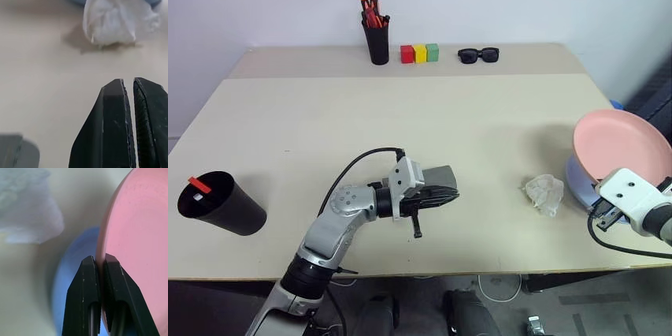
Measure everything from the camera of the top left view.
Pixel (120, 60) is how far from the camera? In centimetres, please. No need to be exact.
27 centimetres
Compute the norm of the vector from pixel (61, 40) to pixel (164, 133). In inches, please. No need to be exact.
10 inches
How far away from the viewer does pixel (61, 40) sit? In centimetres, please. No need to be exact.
31 centimetres
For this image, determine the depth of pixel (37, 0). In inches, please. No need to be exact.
16 inches
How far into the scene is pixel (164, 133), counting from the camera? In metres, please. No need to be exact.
0.07 metres
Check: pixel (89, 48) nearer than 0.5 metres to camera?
Yes
